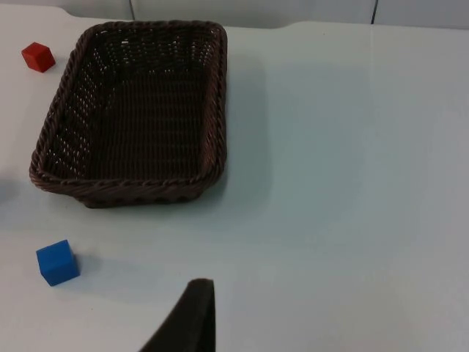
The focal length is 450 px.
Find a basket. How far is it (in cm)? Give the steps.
Pixel: (216, 94)
Opposite edges: (47, 113), (225, 114)
Apparent size = sqrt((225 - 47)^2 + (114 - 113)^2) = 178 px
True size: about 19.1 cm
Distance = focal length * true size / apparent size = 450 * 19.1 / 178 = 48.3 cm
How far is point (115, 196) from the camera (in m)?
0.444
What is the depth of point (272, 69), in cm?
64.5
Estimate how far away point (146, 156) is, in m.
0.527
